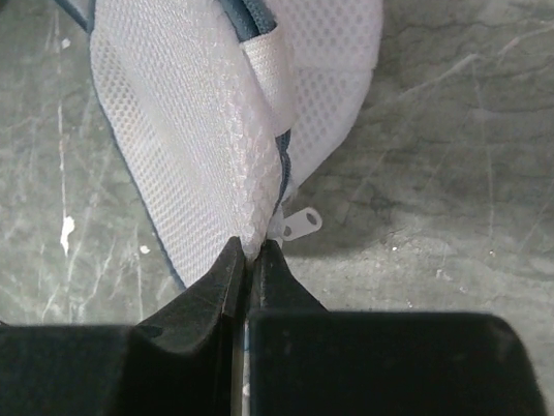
> Which is the closer of the two, the point at [156, 320] or the point at [402, 51]?
The closer one is the point at [156, 320].
> In this image, which is closer: the point at [539, 367] or the point at [266, 209]?
The nearer one is the point at [266, 209].
> From this vantage point, how far off is the point at [442, 96]?
Looks like 17.2 centimetres.
> Is the point at [393, 328] less than 2 centimetres out from the lens?
nope
> Tell me how far into the scene the point at [41, 120] sits, measured from the camera.
Approximately 31.5 centimetres.
